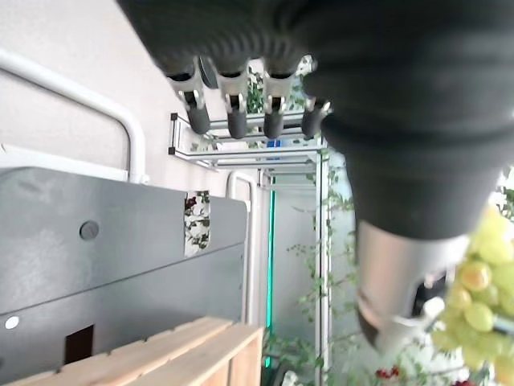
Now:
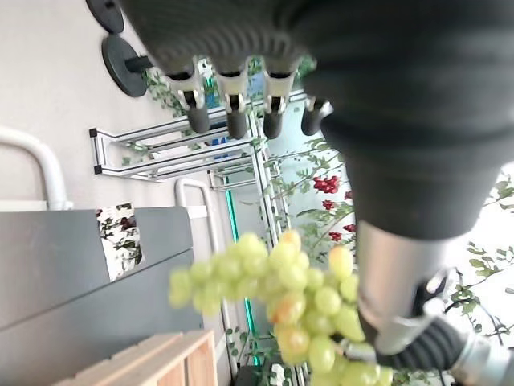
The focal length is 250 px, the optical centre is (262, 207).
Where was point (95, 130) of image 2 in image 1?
[176, 115]
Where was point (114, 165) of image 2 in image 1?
[185, 149]
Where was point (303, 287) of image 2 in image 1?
hidden
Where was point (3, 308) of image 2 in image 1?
[108, 265]
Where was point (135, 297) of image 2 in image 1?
[197, 278]
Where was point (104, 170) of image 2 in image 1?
[176, 152]
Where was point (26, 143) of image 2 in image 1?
[121, 117]
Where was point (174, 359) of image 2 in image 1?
[236, 346]
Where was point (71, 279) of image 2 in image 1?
[157, 250]
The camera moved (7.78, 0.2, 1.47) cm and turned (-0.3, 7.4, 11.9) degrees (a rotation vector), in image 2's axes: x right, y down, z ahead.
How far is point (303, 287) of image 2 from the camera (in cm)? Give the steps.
Match in image 1: hidden, so can't triangulate
Depth by eye ≈ 21.8 cm
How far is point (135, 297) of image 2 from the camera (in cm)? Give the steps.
Match in image 1: (197, 278)
Lens distortion: small
Without the rotation = (197, 278) rotated by (0.3, -7.4, -11.9) degrees = (178, 295)
Parallax in x = 178 - 135 = 43 px
Pixels from centre = 178 - 262 = -84 px
Depth = (focal length · move right - pixels from centre · move ahead) / parallax = (250 · 7.78 - (-84) · 1.47) / 43 = (1945 - (-123.48)) / 43 = 2068.48 / 43 = 48.1 cm
